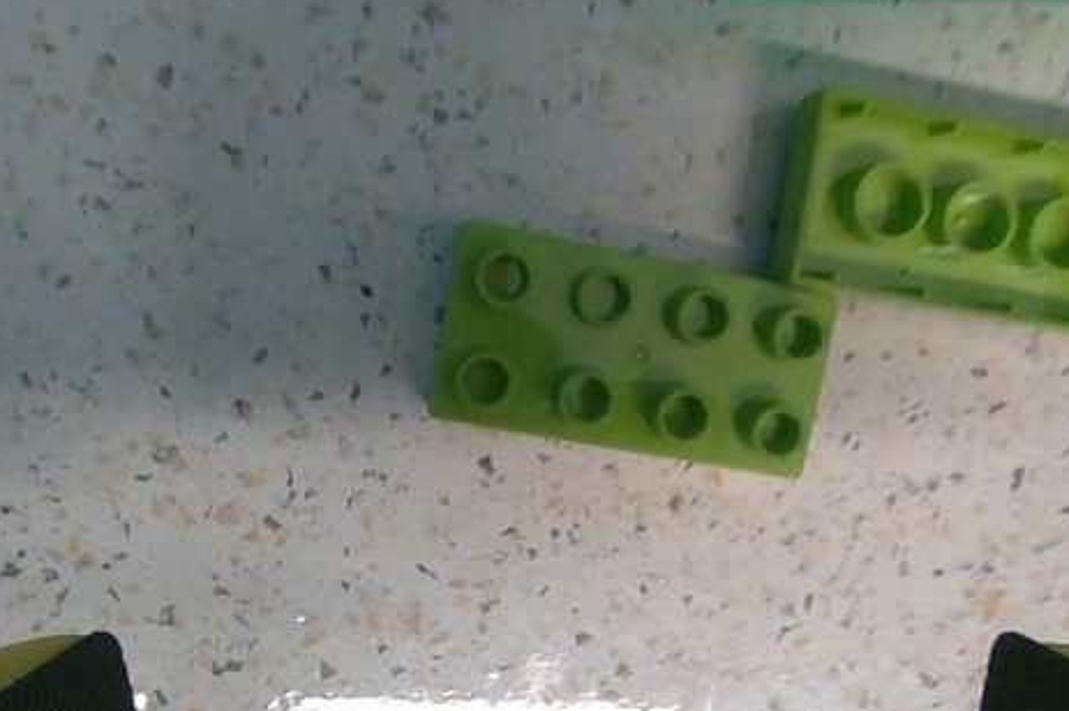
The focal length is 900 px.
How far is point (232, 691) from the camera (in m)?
0.150
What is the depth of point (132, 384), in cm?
14.4
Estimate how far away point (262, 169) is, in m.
0.143
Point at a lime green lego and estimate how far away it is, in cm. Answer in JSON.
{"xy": [573, 340], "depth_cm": 14.2}
